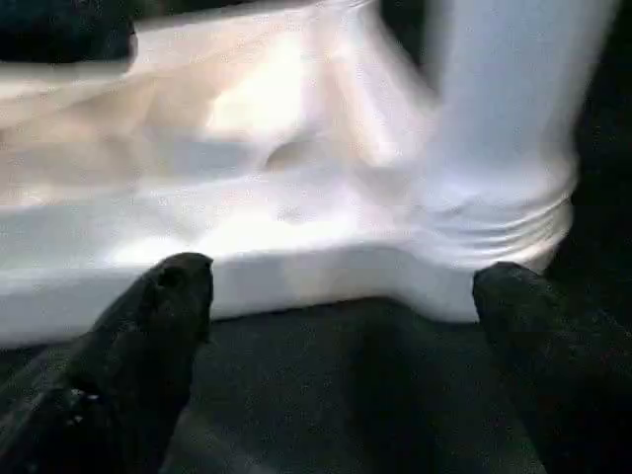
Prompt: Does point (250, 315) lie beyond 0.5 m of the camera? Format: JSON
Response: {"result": false}

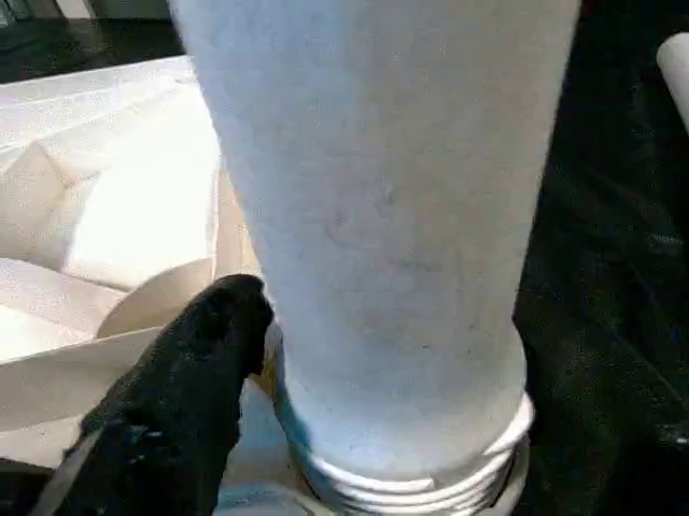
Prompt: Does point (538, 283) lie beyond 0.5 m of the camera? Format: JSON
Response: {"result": false}

